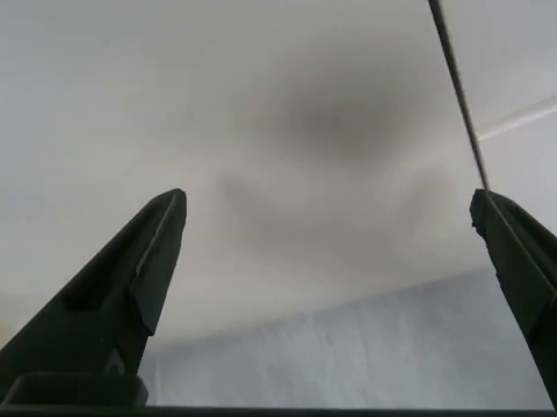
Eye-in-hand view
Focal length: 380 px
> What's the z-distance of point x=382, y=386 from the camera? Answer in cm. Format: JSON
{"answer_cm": 66.5}
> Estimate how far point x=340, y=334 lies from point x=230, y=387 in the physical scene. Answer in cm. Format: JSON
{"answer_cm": 29.5}
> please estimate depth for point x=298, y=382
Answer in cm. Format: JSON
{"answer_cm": 76.2}
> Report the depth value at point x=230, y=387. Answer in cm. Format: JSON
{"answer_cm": 85.1}
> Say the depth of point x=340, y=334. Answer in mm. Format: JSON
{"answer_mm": 739}
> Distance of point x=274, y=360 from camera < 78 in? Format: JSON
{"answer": true}
